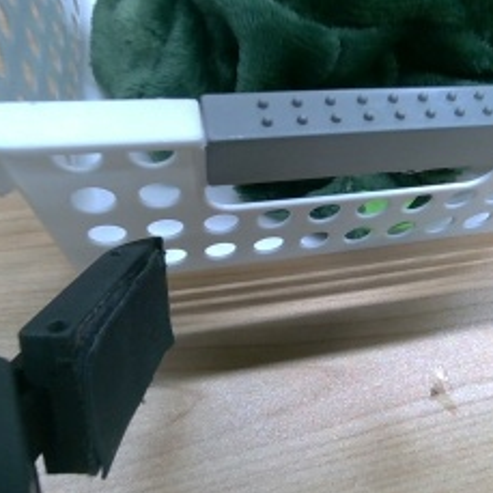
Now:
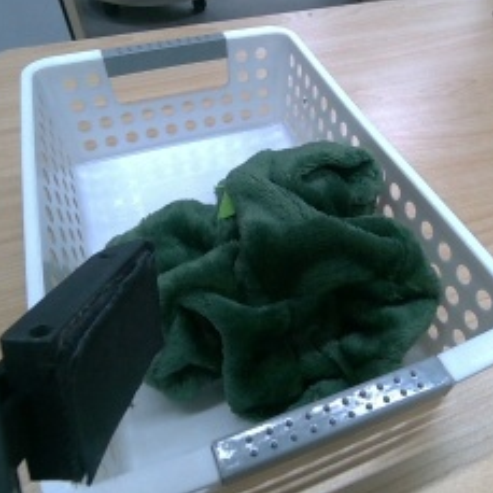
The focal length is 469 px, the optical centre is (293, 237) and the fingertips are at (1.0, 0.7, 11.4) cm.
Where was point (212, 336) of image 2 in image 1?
[225, 62]
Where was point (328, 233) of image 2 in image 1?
out of view
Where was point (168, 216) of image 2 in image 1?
out of view
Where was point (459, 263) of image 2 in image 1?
out of view
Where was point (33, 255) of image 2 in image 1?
out of view
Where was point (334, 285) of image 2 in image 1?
[411, 12]
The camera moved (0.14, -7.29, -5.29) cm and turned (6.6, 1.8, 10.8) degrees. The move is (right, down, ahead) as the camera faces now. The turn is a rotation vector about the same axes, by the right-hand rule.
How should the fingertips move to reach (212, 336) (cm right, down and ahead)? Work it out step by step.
Same point in image 1: (225, 62)
Lens distortion: small
With the camera's turn undone = (225, 62) rotated by (-6.6, -1.8, -10.8) degrees = (187, 137)
Disparity in y = 137 - 336 = -199 px
Pixels from centre = 137 - 237 = -100 px
Depth = (focal length * move down - pixels from centre * move ahead) / disparity = (469 * (-7.29) - (-100) * (-5.29)) / (-199) = (-3419.01 - 529) / (-199) = -3948.01 / (-199) = 19.8 cm
Right of the camera = (x - centre x) * depth / focal length = (212 - 293) * 19.8 / 469 = -3.4 cm
Down from the camera = (y - centre y) * depth / focal length = (336 - 237) * 19.8 / 469 = 4.2 cm
Offset = (right, down, depth) - fingertips = (-3.4, 4.2, 19.8) - (1.0, 0.7, 11.4) = (-4.4, 3.5, 8.4) cm
Would closing now pinch that exact spot? no
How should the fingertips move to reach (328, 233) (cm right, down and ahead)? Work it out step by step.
Same point in image 1: out of view, so can't triangulate
Depth by eye ~ 18.4 cm
Right of the camera = (x - centre x) * depth / focal length = (328 - 293) * 18.4 / 469 = 1.4 cm
Down from the camera = (y - centre y) * depth / focal length = (233 - 237) * 18.4 / 469 = -0.2 cm
Offset = (right, down, depth) - fingertips = (1.4, -0.2, 18.4) - (1.0, 0.7, 11.4) = (0.4, -0.9, 7.0) cm
Would closing now pinch that exact spot? no
